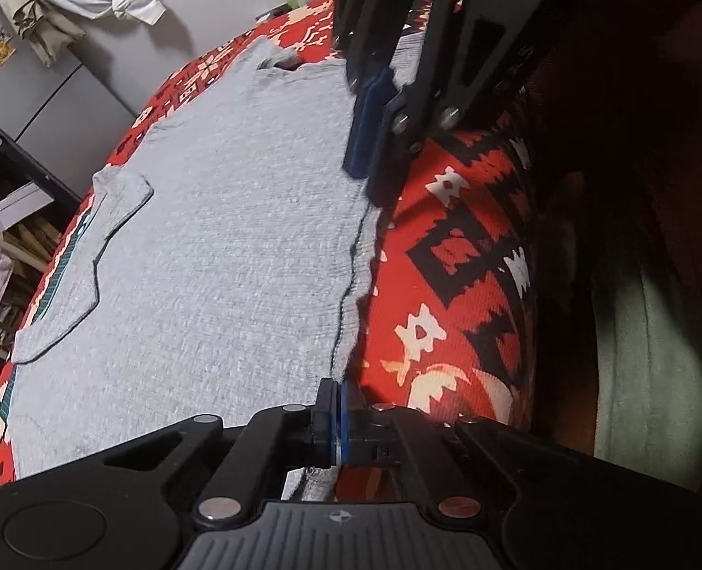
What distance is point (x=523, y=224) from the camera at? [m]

0.194 meters

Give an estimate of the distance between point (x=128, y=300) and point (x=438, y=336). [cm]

24.7 centimeters

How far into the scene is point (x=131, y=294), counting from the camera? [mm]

292 millimeters

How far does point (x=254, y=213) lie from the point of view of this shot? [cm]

26.3 centimeters

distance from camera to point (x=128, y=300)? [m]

0.291 meters

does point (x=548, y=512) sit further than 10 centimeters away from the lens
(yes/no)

No

